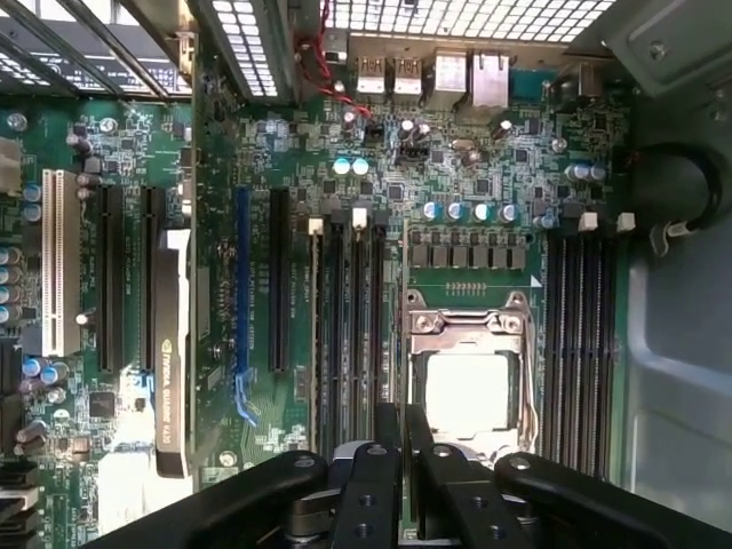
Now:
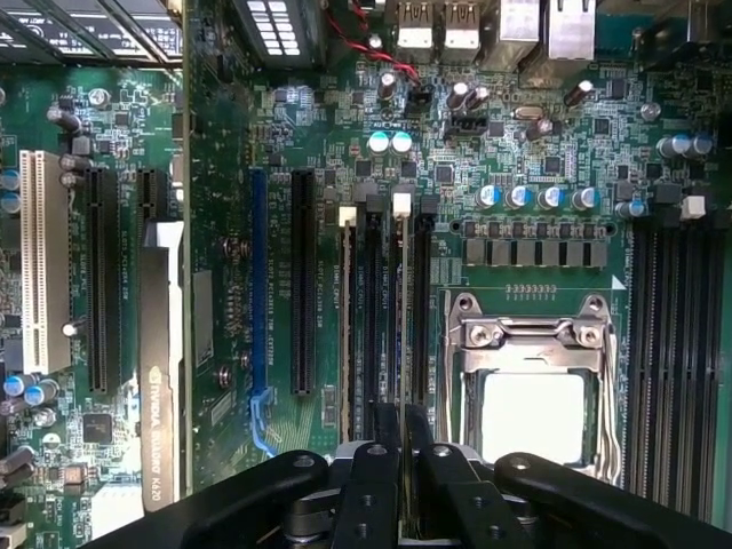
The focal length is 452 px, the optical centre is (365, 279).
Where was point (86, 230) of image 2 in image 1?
[96, 236]
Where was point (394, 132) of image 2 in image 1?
[354, 158]
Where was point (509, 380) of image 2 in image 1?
[448, 360]
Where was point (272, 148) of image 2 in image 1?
[254, 169]
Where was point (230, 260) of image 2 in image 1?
[222, 260]
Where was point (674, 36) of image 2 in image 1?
[573, 88]
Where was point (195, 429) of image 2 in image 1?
[197, 388]
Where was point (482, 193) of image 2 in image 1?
[425, 208]
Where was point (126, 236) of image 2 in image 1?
[129, 241]
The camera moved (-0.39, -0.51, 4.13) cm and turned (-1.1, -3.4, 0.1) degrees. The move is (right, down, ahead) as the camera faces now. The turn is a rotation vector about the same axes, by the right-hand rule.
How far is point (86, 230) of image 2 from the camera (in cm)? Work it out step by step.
In image 1: (96, 236)
Lens distortion: small
Corrected for the turn = (96, 236) rotated by (1.1, 3.4, -0.1) degrees = (131, 229)
Disparity in x = 131 - 86 = 45 px
Pixels from centre = 131 - 365 = -234 px
Depth = (focal length * move right - pixels from centre * move ahead) / disparity = (452 * (-0.39) - (-234) * 4.13) / 45 = (-176.28 - (-966.42)) / 45 = 790.14 / 45 = 17.6 cm
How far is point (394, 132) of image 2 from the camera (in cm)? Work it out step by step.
In image 1: (354, 158)
Lens distortion: small
Corrected for the turn = (354, 158) rotated by (1.1, 3.4, -0.1) degrees = (381, 149)
Disparity in y = 149 - 132 = 17 px
Pixels from centre = 149 - 279 = -130 px
Depth = (focal length * move down - pixels from centre * move ahead) / disparity = (452 * (-0.51) - (-130) * 4.13) / 17 = (-230.52 - (-536.9)) / 17 = 306.38 / 17 = 18.0 cm
